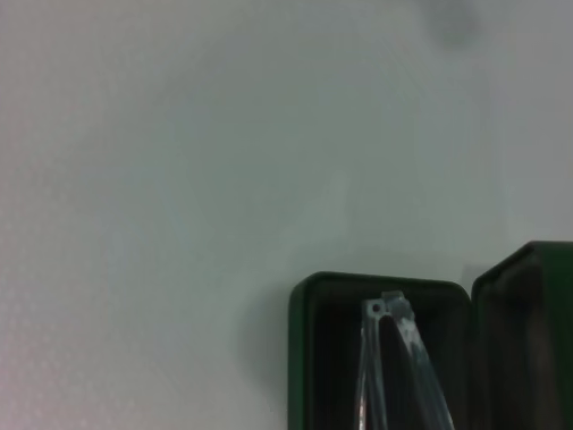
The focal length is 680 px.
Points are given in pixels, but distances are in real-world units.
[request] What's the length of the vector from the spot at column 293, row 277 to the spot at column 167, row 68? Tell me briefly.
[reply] Around 84 millimeters, point to point.
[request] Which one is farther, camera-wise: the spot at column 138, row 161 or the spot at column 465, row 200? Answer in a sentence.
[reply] The spot at column 465, row 200 is more distant.
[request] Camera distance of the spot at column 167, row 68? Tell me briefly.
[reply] 240 millimeters or so.
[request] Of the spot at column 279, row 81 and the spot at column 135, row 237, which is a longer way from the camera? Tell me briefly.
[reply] The spot at column 279, row 81.
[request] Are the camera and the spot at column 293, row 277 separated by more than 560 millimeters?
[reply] No.
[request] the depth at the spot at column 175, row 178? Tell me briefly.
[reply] Approximately 229 millimeters.
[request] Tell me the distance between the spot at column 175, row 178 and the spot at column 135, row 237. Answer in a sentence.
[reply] It's about 24 millimeters.
